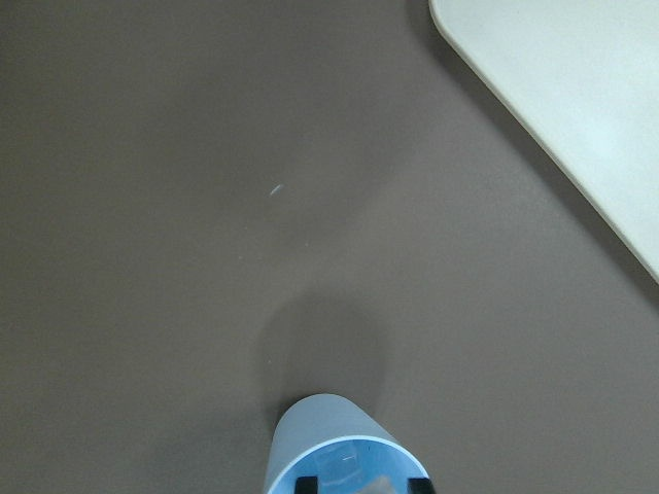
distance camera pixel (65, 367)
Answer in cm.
25.5 cm

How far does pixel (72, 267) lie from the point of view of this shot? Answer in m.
0.254 m

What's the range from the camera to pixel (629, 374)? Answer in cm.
31.2 cm

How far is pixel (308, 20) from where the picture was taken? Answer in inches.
10.6 in

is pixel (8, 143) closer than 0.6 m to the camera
yes

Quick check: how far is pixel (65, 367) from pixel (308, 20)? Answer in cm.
23.2 cm

